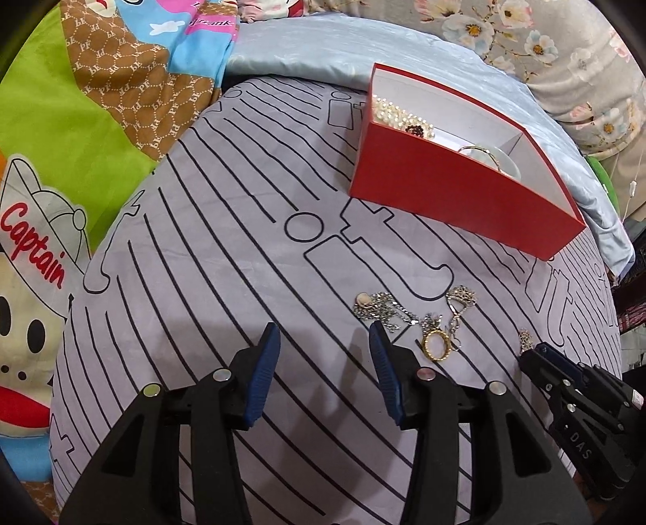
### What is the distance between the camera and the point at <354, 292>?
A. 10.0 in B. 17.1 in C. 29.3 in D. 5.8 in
D.

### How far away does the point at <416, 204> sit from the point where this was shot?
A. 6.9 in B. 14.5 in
A.

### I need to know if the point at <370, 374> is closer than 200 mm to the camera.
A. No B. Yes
B.

